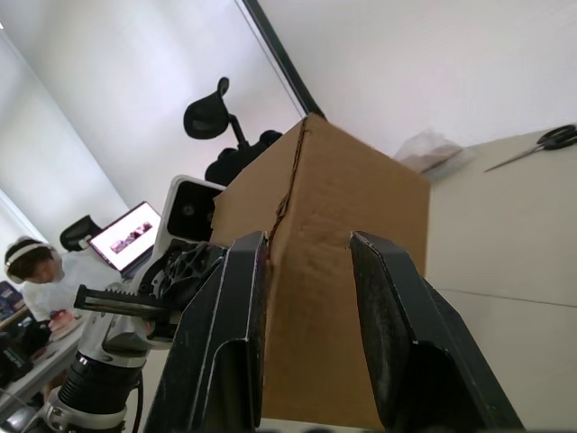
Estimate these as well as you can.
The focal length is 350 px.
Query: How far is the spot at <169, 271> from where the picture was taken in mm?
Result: 209 mm
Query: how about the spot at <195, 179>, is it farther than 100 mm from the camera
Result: yes
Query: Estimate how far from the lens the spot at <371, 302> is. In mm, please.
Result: 79 mm
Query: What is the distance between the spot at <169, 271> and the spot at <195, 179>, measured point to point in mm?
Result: 70 mm
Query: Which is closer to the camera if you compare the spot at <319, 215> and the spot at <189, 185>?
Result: the spot at <319, 215>
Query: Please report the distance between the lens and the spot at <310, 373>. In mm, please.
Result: 100 mm
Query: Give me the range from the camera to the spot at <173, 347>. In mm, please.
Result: 61 mm
